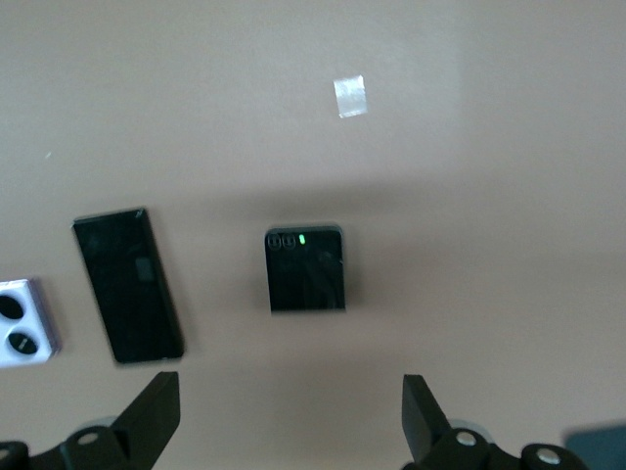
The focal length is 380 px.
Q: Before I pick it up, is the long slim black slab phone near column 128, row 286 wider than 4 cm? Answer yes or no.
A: yes
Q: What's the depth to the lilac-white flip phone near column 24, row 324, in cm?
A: 37.4
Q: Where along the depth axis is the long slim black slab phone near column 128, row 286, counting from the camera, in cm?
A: 36.8
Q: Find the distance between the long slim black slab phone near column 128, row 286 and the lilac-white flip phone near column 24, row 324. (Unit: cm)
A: 11.4
